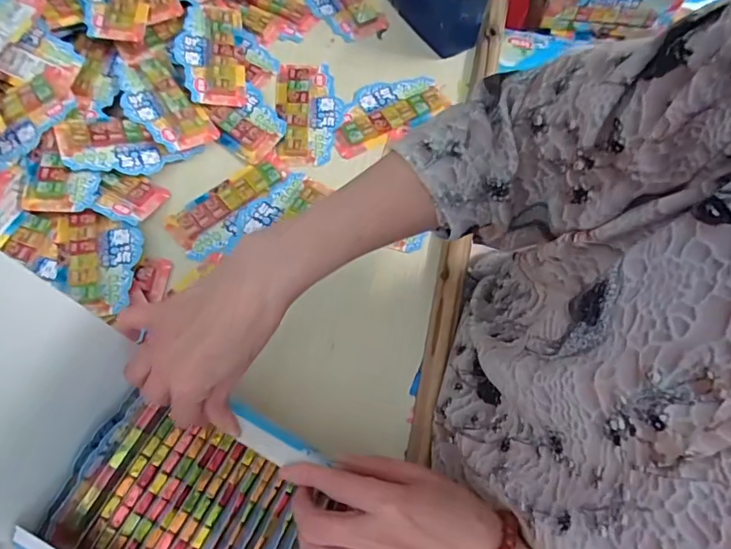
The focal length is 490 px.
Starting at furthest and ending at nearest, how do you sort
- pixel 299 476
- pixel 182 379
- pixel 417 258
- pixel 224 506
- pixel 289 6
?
pixel 289 6, pixel 417 258, pixel 224 506, pixel 299 476, pixel 182 379

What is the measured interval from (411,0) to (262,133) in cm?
25.3

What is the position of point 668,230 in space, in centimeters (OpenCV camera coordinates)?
(14.0, -2.0, 24.3)

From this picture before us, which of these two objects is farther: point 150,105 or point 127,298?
point 150,105

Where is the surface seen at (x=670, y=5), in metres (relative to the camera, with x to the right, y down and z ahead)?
(0.367, -0.326, 0.636)

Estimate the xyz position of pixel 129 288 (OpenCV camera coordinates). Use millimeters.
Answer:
(-229, 14, 451)

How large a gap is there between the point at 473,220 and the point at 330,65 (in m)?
0.356

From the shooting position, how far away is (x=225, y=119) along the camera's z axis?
0.545 metres

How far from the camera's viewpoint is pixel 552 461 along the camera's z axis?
30.6cm

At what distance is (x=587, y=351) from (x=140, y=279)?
39.3 centimetres

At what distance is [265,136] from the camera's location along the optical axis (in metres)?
0.541

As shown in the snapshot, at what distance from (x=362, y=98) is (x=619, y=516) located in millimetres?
483

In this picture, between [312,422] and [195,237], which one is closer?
[312,422]

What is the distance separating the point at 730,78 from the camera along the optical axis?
22.6 cm

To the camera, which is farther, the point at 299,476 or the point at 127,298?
the point at 127,298

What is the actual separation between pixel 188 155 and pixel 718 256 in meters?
0.475

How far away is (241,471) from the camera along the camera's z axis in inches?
14.70

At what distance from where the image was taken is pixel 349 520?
0.291m

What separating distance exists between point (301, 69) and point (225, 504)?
47.5cm

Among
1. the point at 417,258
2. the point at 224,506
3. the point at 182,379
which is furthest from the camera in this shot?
the point at 417,258

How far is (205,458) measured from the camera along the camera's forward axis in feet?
1.233

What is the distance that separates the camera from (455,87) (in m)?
0.595

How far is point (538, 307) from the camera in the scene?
0.410 meters
